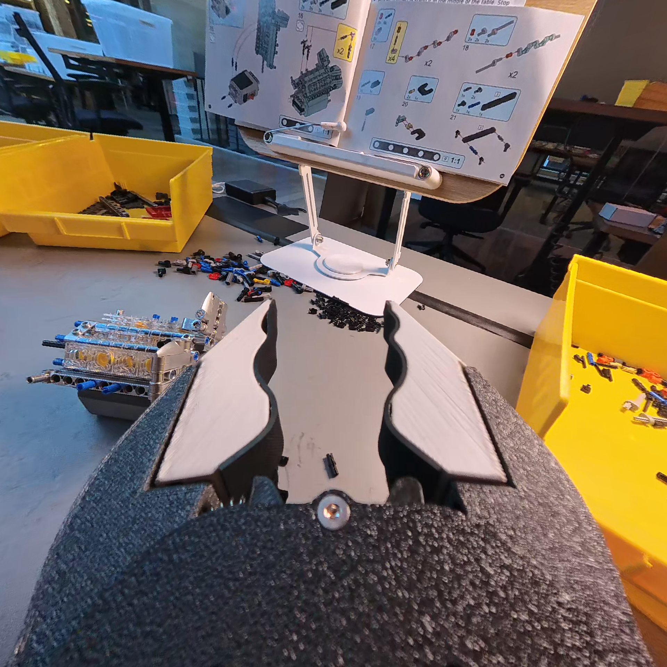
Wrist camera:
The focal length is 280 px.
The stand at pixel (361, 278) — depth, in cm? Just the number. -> 42.2
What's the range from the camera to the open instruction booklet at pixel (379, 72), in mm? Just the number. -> 280
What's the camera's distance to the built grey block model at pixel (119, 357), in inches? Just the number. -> 7.1
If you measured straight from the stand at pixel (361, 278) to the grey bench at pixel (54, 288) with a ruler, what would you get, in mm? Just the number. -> 380
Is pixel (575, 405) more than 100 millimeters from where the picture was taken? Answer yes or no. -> Yes.
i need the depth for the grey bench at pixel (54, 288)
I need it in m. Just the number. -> 0.326
